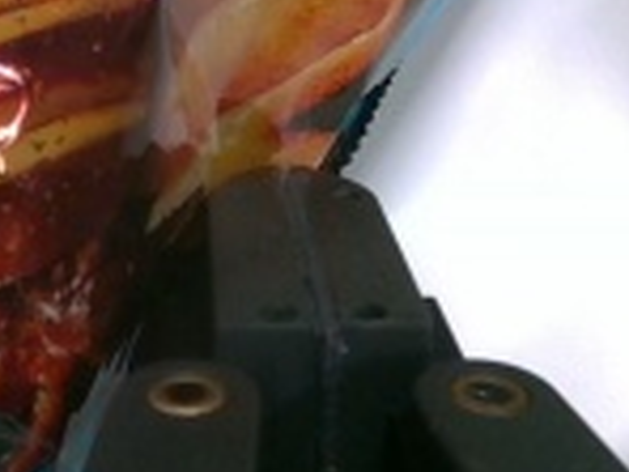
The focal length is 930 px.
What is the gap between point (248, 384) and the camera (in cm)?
7.3

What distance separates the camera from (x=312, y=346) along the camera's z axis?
0.260 feet

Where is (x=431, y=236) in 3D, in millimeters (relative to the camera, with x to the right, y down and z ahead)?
(17, 0, 147)

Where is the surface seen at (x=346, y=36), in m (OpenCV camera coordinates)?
(0.003, -0.021, 0.099)

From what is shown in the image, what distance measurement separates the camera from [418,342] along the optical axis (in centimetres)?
8.1

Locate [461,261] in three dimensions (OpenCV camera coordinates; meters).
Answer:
(0.022, 0.004, 0.146)

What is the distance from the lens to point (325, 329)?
7.9cm

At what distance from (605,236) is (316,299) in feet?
0.276

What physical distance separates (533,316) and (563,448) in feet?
0.255

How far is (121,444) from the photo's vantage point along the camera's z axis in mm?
65

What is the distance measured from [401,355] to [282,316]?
0.011 meters

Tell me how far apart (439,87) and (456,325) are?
1.65 inches

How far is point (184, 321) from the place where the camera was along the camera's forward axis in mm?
86

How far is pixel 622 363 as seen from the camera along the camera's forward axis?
0.475 feet

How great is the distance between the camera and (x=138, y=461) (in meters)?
0.064

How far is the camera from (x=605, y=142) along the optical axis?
161mm

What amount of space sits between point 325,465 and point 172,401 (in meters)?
0.017
